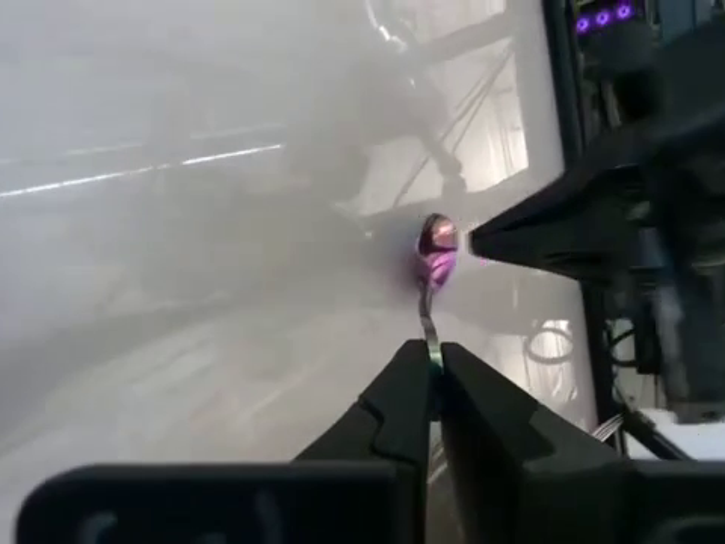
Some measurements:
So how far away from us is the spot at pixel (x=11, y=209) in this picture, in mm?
116 millimeters
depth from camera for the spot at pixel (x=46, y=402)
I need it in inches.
4.7 inches
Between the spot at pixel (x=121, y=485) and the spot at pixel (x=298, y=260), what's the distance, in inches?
6.1 inches
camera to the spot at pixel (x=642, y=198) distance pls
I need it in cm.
19.5 centimeters
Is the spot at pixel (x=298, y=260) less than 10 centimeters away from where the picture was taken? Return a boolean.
false
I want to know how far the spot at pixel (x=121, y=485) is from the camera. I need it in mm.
36 millimeters
